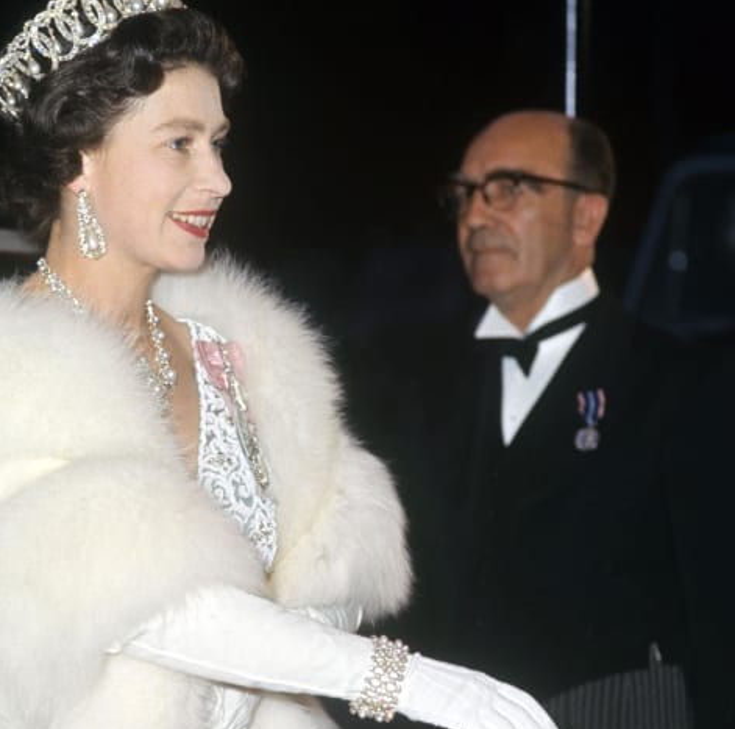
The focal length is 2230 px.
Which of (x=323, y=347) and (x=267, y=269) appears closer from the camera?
(x=323, y=347)

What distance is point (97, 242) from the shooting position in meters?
2.53

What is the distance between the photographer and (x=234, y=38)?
14.4 ft

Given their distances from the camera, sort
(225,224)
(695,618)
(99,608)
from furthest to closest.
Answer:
(225,224) > (695,618) > (99,608)

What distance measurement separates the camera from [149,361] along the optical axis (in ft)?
8.47

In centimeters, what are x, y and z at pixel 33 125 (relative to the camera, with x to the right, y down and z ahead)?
(-38, -27, 252)

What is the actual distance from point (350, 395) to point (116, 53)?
1.51 meters

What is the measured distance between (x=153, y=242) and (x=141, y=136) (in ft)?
0.39

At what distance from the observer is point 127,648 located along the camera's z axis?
92.3 inches

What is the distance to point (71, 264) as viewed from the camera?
2.55 metres

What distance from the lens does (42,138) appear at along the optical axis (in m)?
2.52

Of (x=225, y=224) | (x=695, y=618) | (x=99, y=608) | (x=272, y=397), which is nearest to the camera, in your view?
(x=99, y=608)

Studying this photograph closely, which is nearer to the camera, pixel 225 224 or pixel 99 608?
pixel 99 608

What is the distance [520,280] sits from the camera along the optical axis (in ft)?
11.3

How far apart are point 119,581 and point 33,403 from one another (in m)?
0.22

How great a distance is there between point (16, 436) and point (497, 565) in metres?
1.16

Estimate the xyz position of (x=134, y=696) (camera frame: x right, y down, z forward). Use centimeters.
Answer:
(-25, 36, 236)

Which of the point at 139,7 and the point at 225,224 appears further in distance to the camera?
the point at 225,224

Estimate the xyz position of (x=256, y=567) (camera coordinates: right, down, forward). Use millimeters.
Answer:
(-119, 217, 2379)

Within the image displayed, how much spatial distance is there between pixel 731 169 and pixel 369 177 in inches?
53.6

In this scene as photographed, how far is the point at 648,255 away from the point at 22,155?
338cm

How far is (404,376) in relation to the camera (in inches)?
147

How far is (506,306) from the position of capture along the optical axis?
347cm
